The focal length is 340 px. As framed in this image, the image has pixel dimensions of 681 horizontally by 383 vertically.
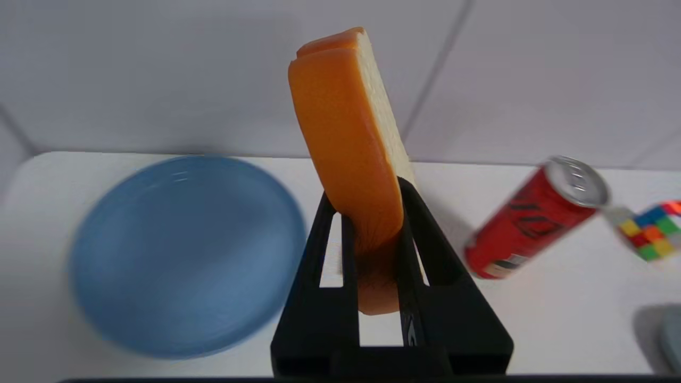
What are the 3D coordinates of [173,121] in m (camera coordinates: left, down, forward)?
(0.174, -0.076, 0.358)

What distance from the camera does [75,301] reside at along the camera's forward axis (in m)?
0.288

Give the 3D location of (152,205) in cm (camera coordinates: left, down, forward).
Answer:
(18.8, 1.2, 34.3)

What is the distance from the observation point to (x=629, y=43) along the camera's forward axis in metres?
0.348

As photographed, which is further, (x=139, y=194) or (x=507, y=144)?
(x=507, y=144)

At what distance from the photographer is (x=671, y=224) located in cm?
40.5

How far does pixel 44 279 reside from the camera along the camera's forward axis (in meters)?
0.293

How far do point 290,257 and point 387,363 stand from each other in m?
0.284

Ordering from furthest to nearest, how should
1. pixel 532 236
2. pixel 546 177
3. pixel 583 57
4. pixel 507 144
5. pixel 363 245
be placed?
pixel 507 144 > pixel 583 57 > pixel 532 236 > pixel 546 177 > pixel 363 245

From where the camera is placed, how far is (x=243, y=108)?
1.167ft

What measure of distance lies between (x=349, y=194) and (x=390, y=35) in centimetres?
25.2

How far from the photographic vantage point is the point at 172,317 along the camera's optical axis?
0.957 feet

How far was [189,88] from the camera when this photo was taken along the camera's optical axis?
1.076 feet

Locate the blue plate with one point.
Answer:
(180, 250)

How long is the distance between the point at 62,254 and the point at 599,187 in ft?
1.532

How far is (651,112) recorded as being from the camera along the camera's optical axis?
44.2cm

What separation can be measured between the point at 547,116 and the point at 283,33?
33.3 centimetres

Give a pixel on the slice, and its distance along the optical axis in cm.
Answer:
(351, 138), 10.1 cm

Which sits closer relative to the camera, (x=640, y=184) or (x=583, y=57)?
(x=583, y=57)
